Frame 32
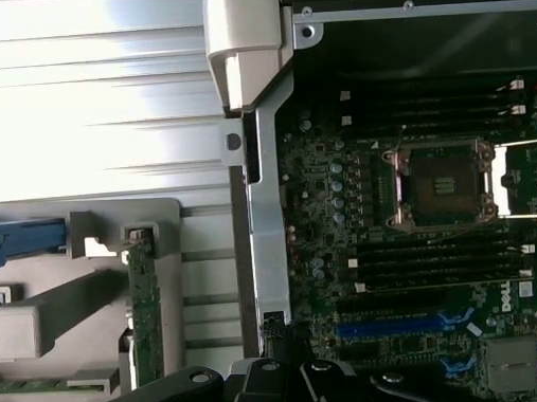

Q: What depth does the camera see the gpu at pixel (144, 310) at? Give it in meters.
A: 0.306 m
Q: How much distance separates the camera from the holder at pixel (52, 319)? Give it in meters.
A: 0.240 m
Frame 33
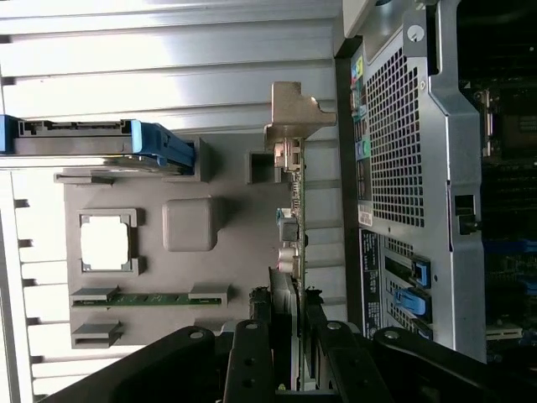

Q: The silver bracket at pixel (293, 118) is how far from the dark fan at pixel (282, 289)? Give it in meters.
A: 0.072 m
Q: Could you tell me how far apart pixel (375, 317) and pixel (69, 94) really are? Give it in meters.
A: 0.370 m
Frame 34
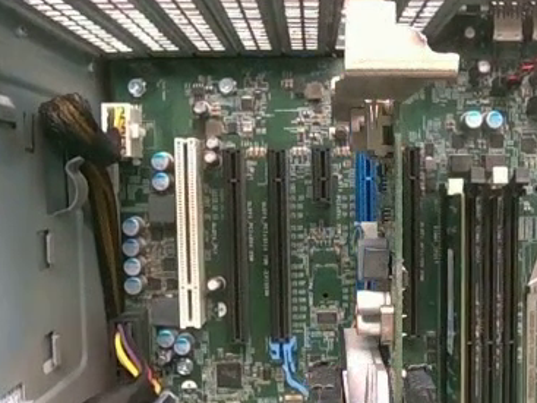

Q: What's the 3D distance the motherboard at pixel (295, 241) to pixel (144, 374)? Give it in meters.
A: 0.089 m
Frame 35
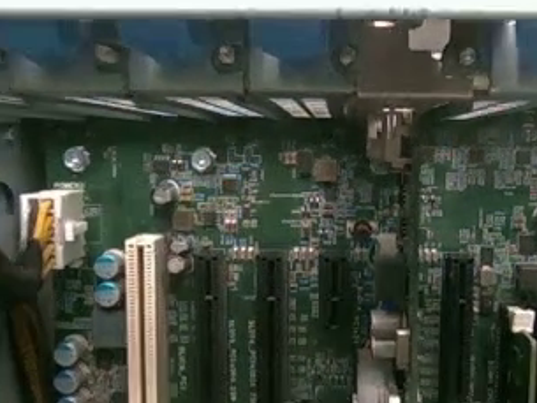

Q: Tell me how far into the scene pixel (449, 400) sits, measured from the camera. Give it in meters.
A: 0.224 m
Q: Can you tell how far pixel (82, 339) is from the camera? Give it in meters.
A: 0.241 m
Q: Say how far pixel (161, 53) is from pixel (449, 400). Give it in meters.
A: 0.163 m
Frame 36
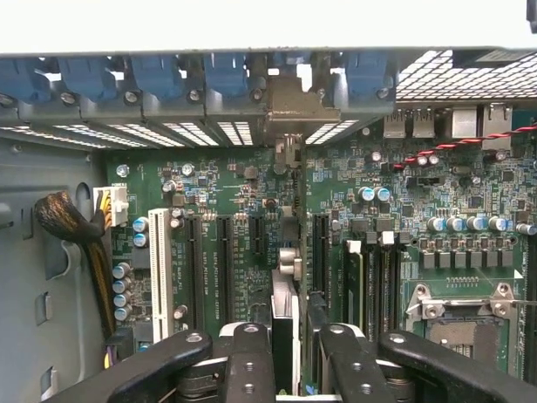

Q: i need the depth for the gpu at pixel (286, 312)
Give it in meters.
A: 0.127 m
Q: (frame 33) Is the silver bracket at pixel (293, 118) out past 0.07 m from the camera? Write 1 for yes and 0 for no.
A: 1
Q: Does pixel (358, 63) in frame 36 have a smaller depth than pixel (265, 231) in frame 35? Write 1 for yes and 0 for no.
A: 1
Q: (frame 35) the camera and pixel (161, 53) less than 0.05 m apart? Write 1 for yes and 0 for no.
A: 0
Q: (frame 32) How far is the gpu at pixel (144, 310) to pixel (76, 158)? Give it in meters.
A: 0.156 m
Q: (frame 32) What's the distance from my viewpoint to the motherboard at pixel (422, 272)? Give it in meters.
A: 0.353 m
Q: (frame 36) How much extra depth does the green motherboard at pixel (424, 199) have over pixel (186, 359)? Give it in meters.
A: 0.132 m
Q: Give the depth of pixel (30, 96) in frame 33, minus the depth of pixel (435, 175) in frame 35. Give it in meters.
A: 0.098 m
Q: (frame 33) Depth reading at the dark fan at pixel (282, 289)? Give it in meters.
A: 0.142 m
